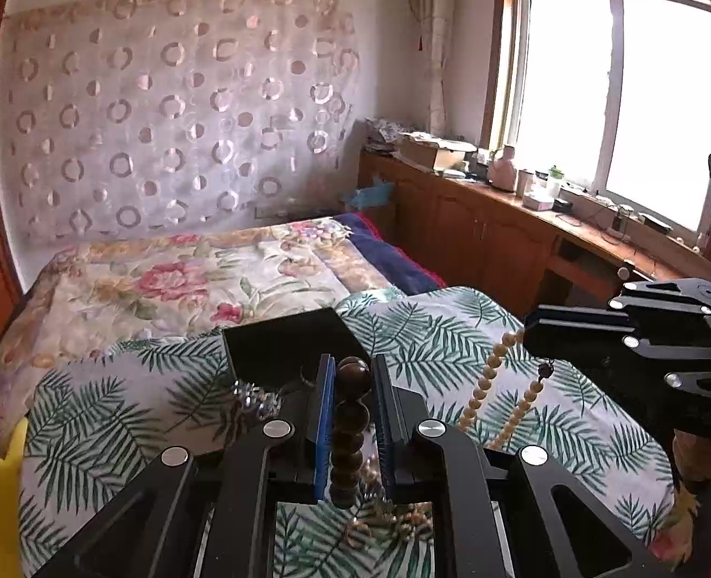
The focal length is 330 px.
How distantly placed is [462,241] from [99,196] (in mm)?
2066

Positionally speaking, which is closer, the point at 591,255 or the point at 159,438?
the point at 159,438

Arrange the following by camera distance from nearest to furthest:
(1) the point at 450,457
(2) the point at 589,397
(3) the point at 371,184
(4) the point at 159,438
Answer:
1. (1) the point at 450,457
2. (4) the point at 159,438
3. (2) the point at 589,397
4. (3) the point at 371,184

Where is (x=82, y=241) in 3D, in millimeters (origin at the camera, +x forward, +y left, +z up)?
(1515, 1666, 276)

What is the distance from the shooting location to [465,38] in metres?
1.642

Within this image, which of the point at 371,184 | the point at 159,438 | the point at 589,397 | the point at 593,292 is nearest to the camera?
the point at 159,438

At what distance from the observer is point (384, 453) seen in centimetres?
7.5

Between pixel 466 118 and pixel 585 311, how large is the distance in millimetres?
2152

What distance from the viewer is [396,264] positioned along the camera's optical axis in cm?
125.2

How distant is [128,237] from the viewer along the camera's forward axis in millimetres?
1686

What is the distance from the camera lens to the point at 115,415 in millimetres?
262

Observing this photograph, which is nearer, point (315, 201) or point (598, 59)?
point (598, 59)

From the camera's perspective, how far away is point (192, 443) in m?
0.262

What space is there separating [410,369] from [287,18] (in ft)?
6.909

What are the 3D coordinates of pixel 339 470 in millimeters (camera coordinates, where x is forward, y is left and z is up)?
(113, 6, -69)

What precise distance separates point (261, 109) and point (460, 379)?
76.34 inches

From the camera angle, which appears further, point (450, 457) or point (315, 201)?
point (315, 201)

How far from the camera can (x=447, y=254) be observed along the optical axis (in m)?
1.732

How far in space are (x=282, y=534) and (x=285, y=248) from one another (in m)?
1.157

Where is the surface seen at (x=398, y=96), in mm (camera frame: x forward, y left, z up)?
(2116, -312, 1384)

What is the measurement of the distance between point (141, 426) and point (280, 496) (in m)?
0.290

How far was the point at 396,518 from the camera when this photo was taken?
224 mm

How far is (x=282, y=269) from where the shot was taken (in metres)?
1.143
